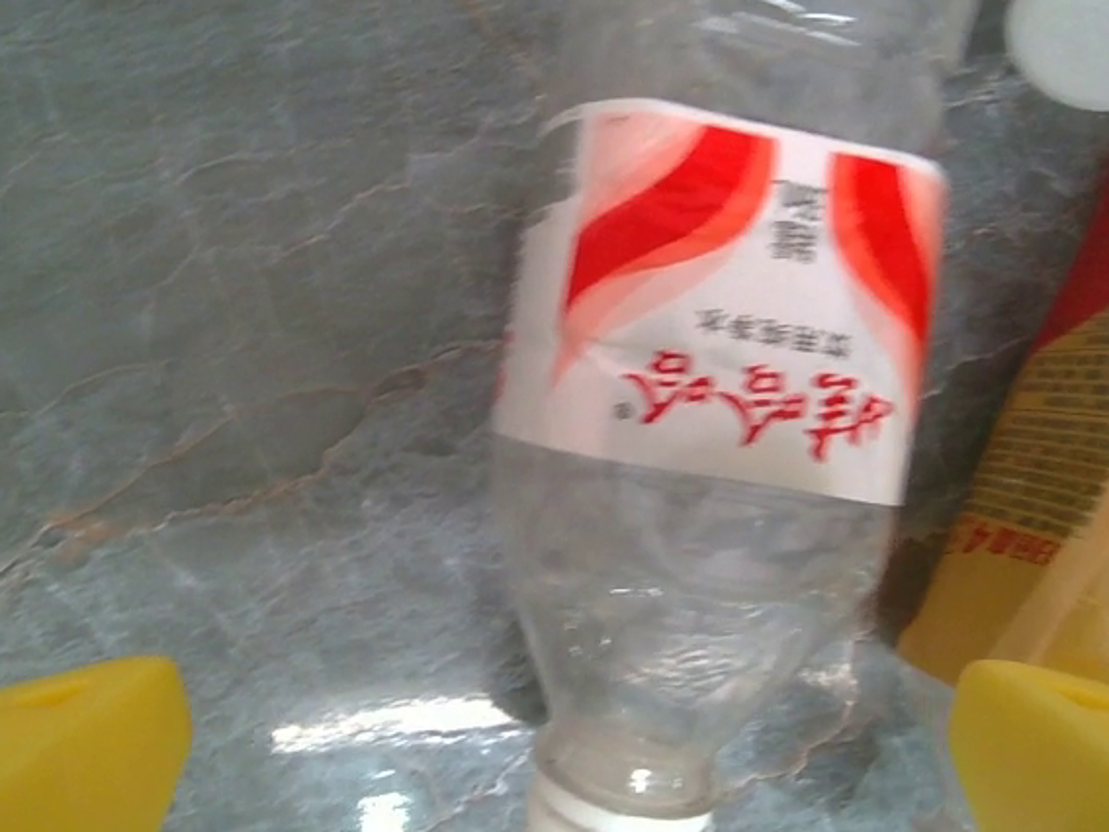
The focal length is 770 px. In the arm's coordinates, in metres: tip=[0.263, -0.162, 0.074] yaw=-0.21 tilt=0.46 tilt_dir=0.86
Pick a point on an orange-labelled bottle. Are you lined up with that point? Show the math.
Orange-labelled bottle: at (1076, 506)
Going straight down, the gripper lands at: (496, 565)
Gap right in the picture ≈ 0.097 m
Gap up in the picture ≈ 0.015 m
Picture right, in the arm's axes = (cos(yaw), sin(yaw)) = (cos(-0.21), sin(-0.21)) = (0.978, -0.208)
Picture up, in the arm's axes = (-sin(yaw), cos(yaw)) = (0.208, 0.978)
Move = gap right × picture right + gap up × picture up = 0.097 × (0.978, -0.208) + 0.015 × (0.208, 0.978) = (0.098, -0.006) m
New position = tip + move = (0.263, -0.162) + (0.098, -0.006) = (0.361, -0.168) m
Distance to move = √(0.098² + (-0.006)²) = 0.098 m
Lined up (within 0.02 m)? 0.098 ≥ 0.02, so no
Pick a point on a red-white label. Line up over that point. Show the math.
Red-white label: at (724, 429)
Going straight down, the gripper lands at: (496, 565)
Gap right in the picture ≈ 0.023 m
Gap up in the picture ≈ 0.031 m
Picture right, in the arm's axes = (cos(yaw), sin(yaw)) = (cos(-0.21), sin(-0.21)) = (0.978, -0.208)
Picture up, in the arm's axes = (-sin(yaw), cos(yaw)) = (0.208, 0.978)
Move = gap right × picture right + gap up × picture up = 0.023 × (0.978, -0.208) + 0.031 × (0.208, 0.978) = (0.029, 0.026) m
New position = tip + move = (0.263, -0.162) + (0.029, 0.026) = (0.292, -0.136) m
Distance to move = √(0.029² + 0.026²) = 0.039 m
Already lined up (within 0.02 m)? 0.039 ≥ 0.02, so no
